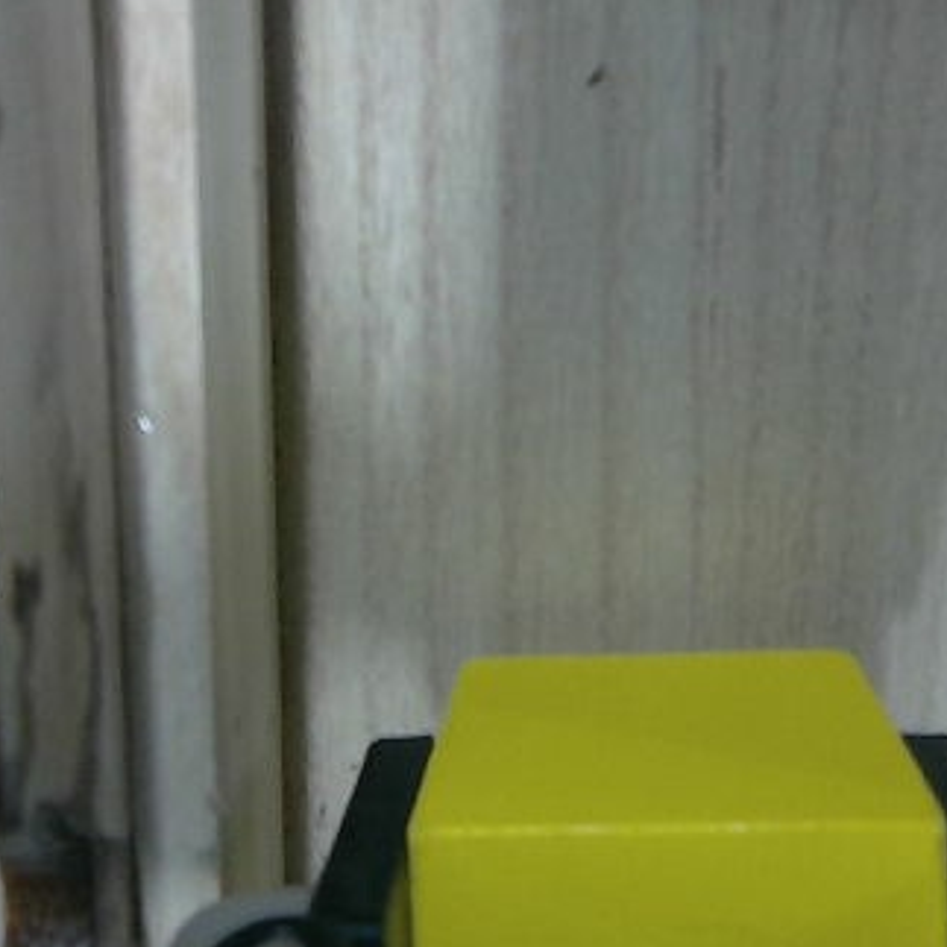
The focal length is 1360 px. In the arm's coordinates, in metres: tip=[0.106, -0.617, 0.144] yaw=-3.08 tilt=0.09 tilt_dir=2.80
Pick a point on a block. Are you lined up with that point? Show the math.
Block: at (661, 816)
Spot straight below the gripper: (658, 809)
Error right in the picture: about -0.003 m
Error up in the picture: about 0.013 m
Picture right, in the arm's axes = (cos(yaw), sin(yaw)) = (cos(-3.08), sin(-3.08)) = (-0.998, -0.062)
Picture up, in the arm's axes = (-sin(yaw), cos(yaw)) = (0.062, -0.998)
Move = error right * picture right + error up * picture up = -0.003 * (-0.998, -0.062) + 0.013 * (0.062, -0.998) = (0.004, -0.013) m
Goal = tip + move = (0.106, -0.617) + (0.004, -0.013) = (0.110, -0.630) m
Distance to move = sqrt(0.004^2 + (-0.013)^2) = 0.014 m
Lined up (within 0.02 m)? 0.014 < 0.02, so yes
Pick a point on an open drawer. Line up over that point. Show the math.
Open drawer: at (778, 200)
Spot straight below the gripper: (658, 809)
Error right in the picture: about 0.019 m
Error up in the picture: about 0.070 m
Picture right, in the arm's axes = (cos(yaw), sin(yaw)) = (cos(-3.08), sin(-3.08)) = (-0.998, -0.062)
Picture up, in the arm's axes = (-sin(yaw), cos(yaw)) = (0.062, -0.998)
Move = error right * picture right + error up * picture up = 0.019 * (-0.998, -0.062) + 0.070 * (0.062, -0.998) = (-0.015, -0.071) m
Goal = tip + move = (0.106, -0.617) + (-0.015, -0.071) = (0.091, -0.688) m
Distance to move = sqrt((-0.015)^2 + (-0.071)^2) = 0.073 m
Lined up before moving (within 0.02 m)? 0.073 >= 0.02, so no
